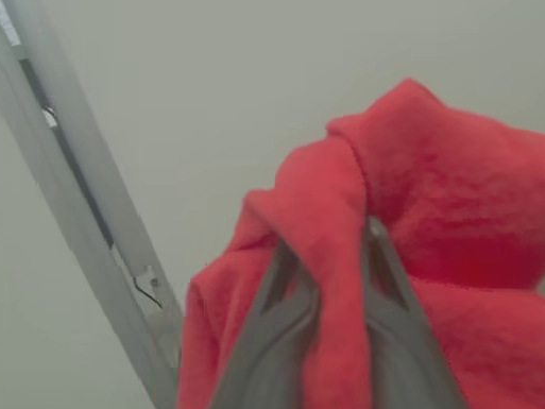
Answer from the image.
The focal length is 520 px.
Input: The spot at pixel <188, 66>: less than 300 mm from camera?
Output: no
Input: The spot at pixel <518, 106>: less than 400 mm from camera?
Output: no
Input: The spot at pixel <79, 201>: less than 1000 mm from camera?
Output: yes
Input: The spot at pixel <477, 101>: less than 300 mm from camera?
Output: no
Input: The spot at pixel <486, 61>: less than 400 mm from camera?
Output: no
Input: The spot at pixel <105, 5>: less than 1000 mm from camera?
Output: yes
